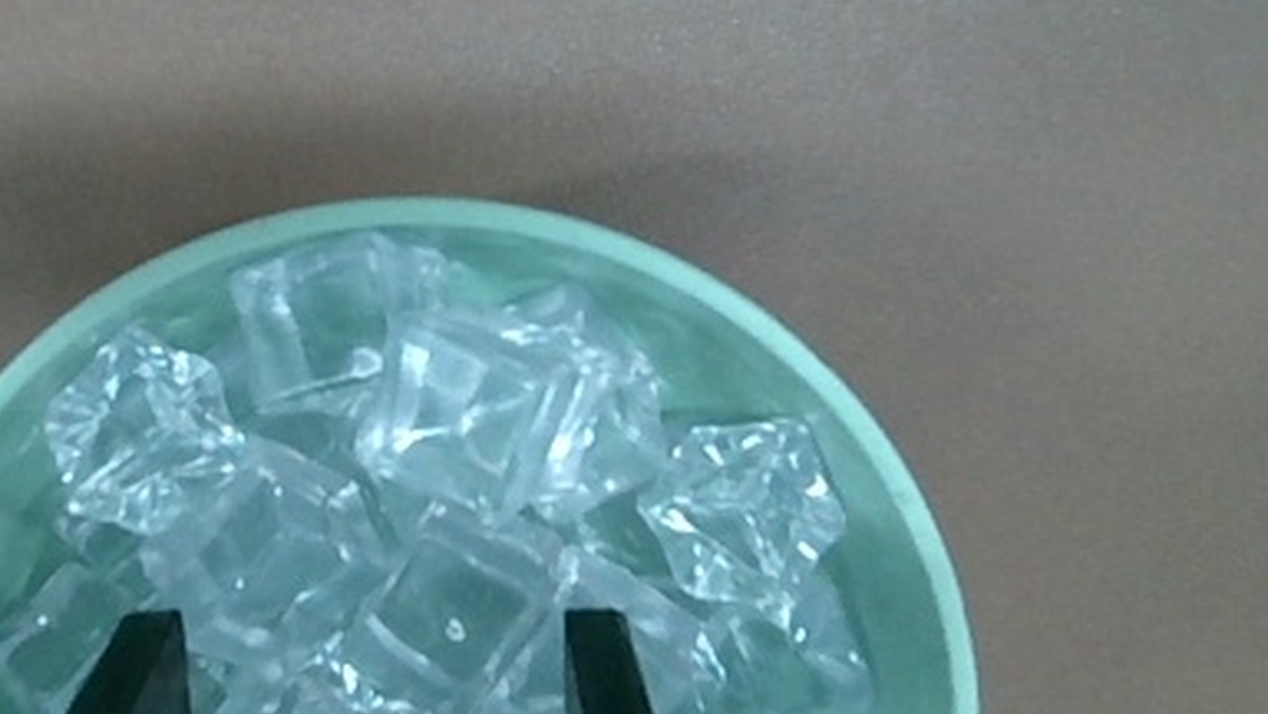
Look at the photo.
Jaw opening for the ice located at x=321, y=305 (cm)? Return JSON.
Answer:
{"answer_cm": 2.5}
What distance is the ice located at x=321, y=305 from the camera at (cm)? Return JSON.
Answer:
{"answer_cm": 16.5}
